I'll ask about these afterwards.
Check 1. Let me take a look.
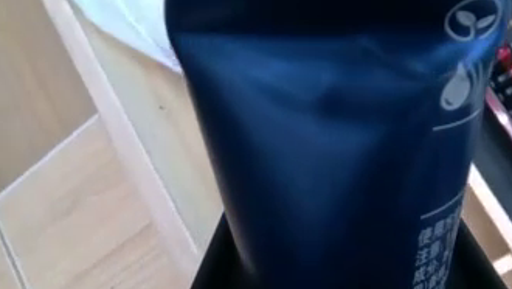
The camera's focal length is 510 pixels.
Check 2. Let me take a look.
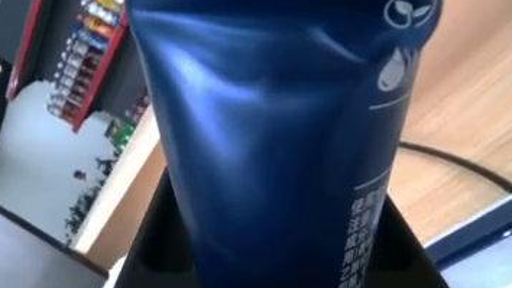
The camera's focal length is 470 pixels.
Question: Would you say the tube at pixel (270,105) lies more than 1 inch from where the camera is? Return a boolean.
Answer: True

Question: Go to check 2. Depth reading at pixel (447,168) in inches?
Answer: About 12.7 inches from the camera.

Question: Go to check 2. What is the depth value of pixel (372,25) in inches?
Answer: 2.1 inches from the camera.

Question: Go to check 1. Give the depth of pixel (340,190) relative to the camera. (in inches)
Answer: That's 2.2 inches.

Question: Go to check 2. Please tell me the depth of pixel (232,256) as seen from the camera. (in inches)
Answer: The camera is 2.5 inches from pixel (232,256).

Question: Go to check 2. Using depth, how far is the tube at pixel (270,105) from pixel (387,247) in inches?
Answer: The distance is about 1.9 inches.

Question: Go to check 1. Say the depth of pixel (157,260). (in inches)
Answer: Roughly 13.5 inches.

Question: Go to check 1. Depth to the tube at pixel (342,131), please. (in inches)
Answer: About 2.1 inches.

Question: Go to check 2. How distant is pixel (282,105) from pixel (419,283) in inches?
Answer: Straight line: 1.8 inches.

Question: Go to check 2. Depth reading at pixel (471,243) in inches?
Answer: 7.4 inches from the camera.

